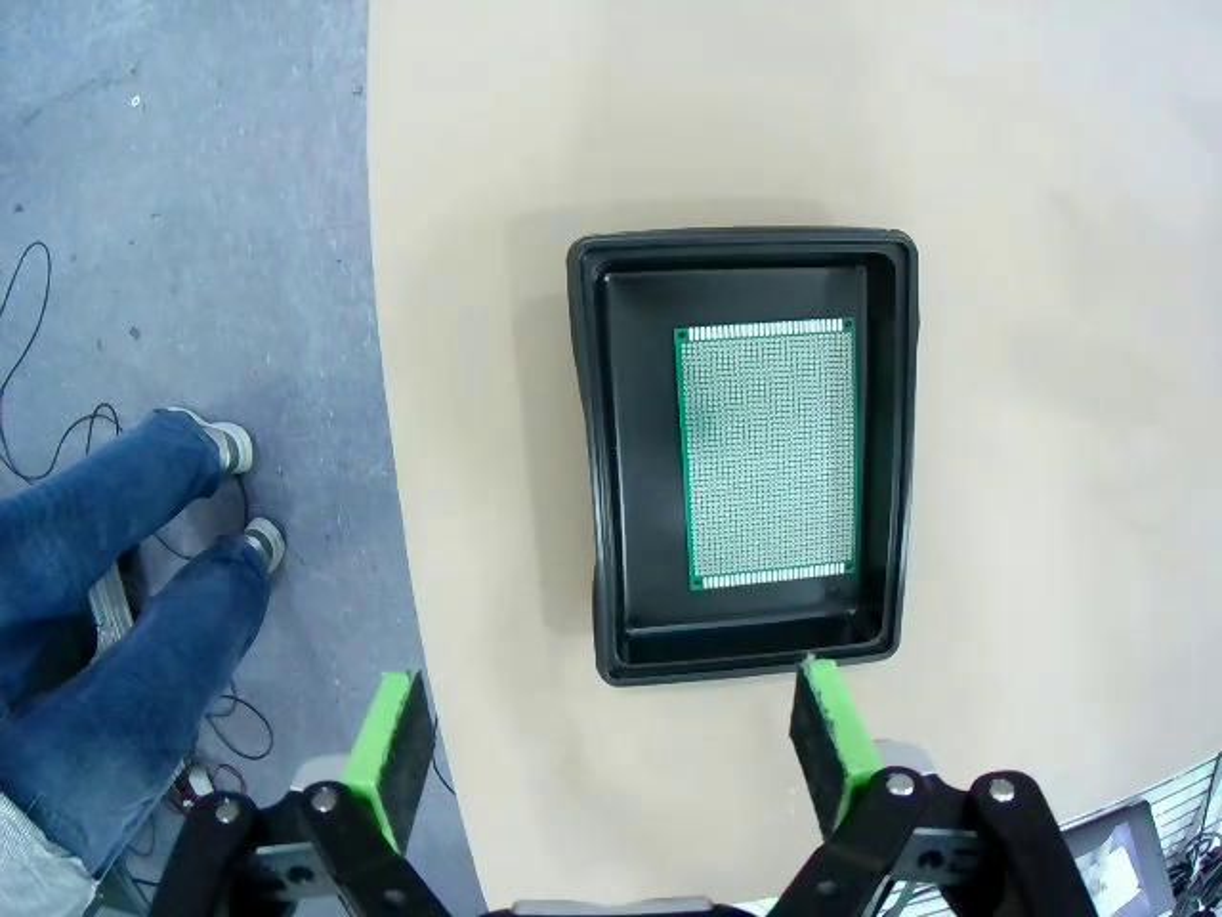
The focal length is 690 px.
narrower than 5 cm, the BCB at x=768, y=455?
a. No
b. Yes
a.
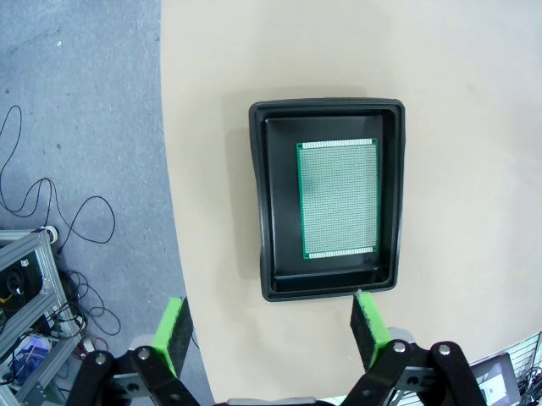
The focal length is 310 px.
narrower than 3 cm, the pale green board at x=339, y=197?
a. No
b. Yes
a.
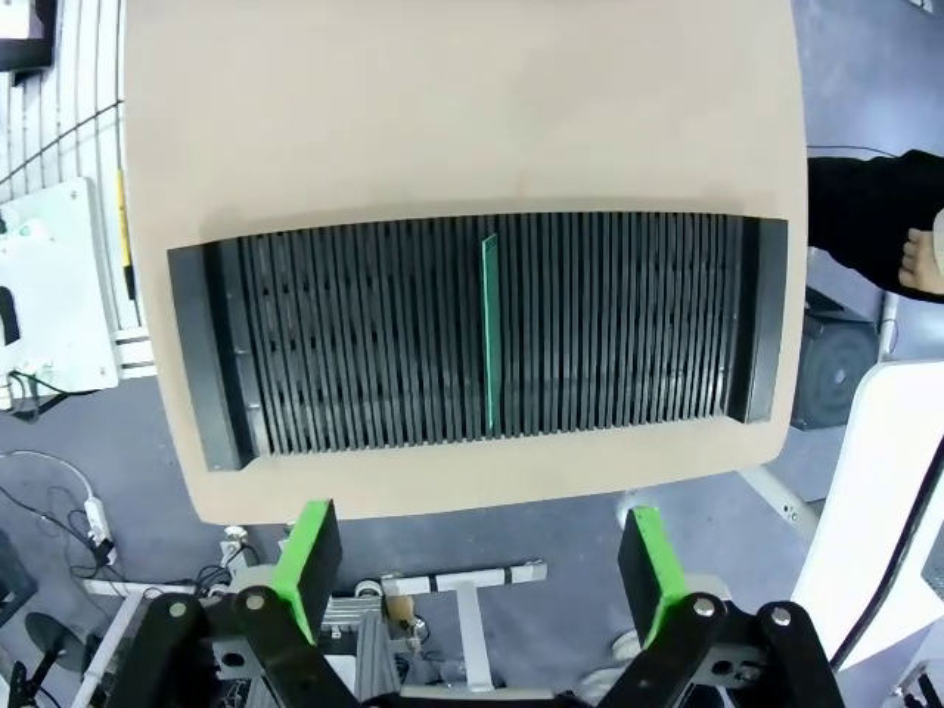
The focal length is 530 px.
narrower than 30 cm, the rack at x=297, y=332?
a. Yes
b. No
a.
